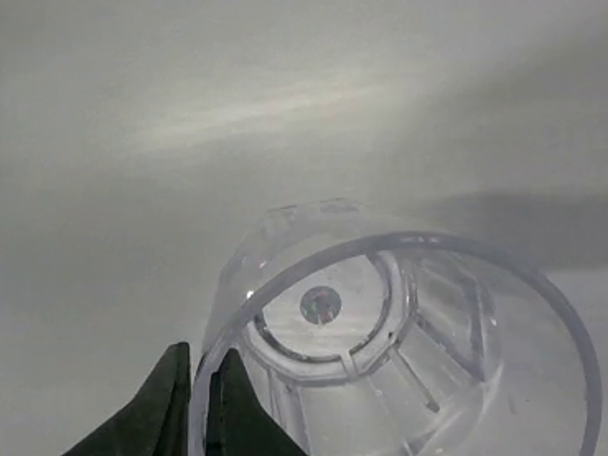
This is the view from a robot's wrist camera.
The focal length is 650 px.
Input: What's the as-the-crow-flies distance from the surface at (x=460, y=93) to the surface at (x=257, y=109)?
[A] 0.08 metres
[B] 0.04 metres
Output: A
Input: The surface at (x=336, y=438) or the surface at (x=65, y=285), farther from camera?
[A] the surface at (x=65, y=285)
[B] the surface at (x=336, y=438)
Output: A
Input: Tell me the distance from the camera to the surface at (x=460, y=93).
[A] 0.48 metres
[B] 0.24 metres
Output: B
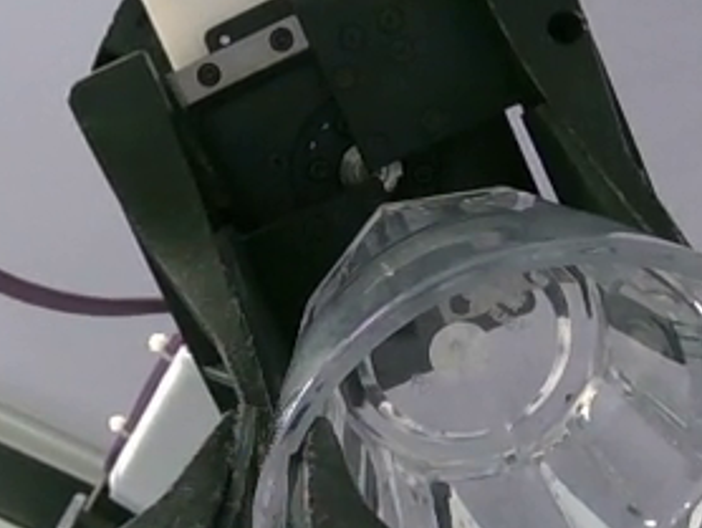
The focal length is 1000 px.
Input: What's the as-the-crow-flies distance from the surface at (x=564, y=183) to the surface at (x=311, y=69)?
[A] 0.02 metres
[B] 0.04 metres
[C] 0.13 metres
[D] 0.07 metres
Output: D
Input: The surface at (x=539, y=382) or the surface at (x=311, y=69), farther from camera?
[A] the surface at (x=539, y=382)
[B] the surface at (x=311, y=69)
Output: B
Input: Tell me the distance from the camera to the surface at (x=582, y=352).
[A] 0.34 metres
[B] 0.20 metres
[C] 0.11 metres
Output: B
